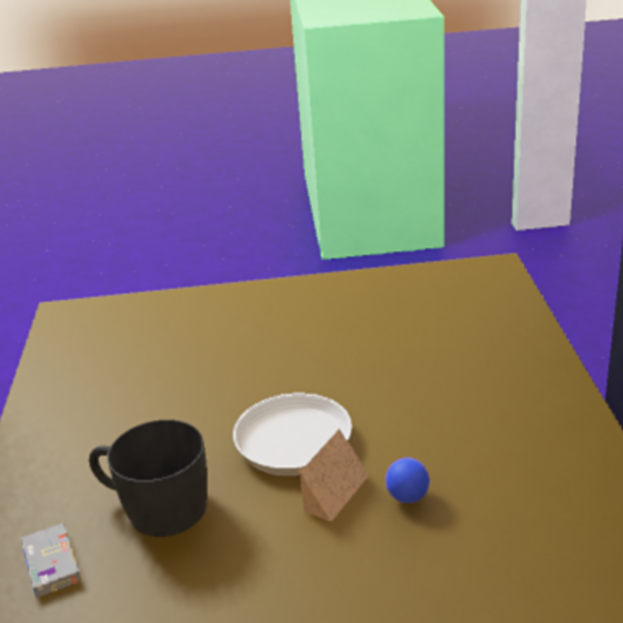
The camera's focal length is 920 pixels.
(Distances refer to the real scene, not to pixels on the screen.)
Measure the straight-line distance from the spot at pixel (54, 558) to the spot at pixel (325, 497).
about 25.6 cm
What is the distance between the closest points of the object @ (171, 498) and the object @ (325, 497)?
about 9.1 cm
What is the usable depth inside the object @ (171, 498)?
about 7.2 cm
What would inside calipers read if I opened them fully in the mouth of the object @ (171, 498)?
about 8.8 cm
